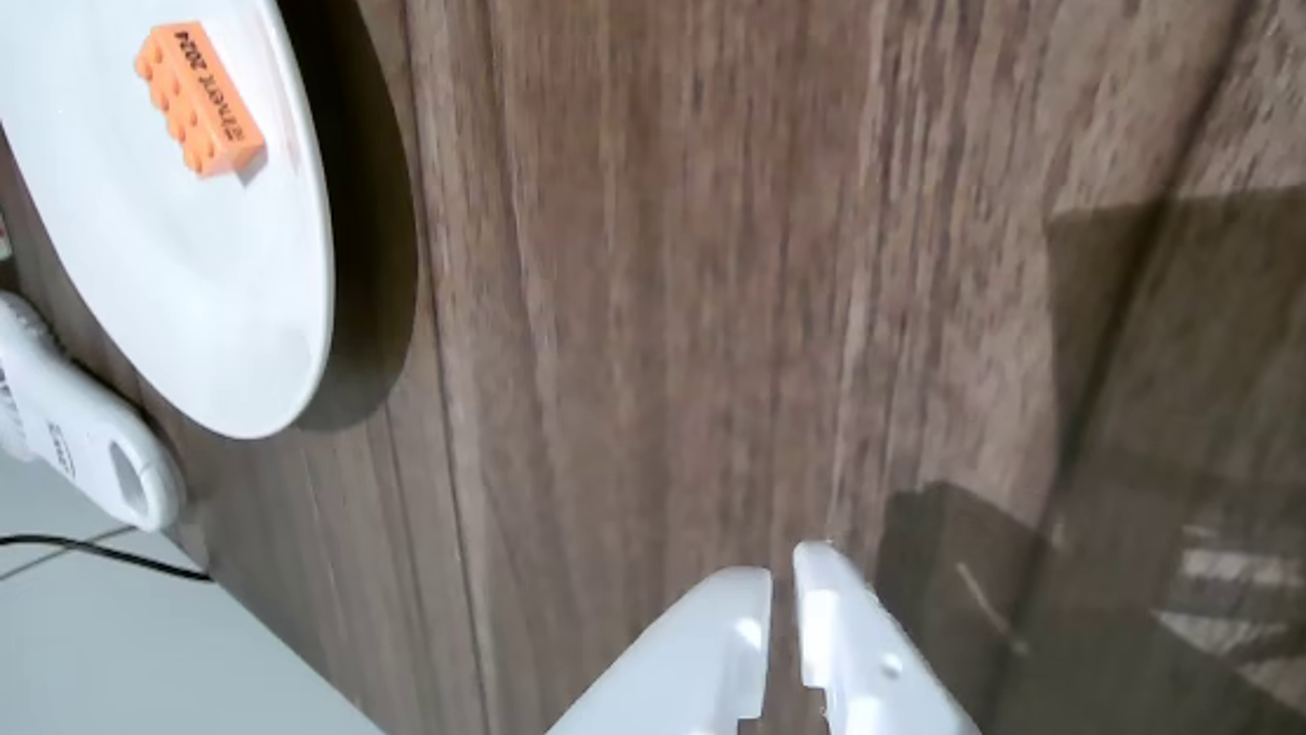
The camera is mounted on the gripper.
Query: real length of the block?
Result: 1.5 inches
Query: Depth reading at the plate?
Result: 10.0 inches
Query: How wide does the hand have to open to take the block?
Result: 0.8 inches
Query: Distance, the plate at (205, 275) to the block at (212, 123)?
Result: 2.9 inches
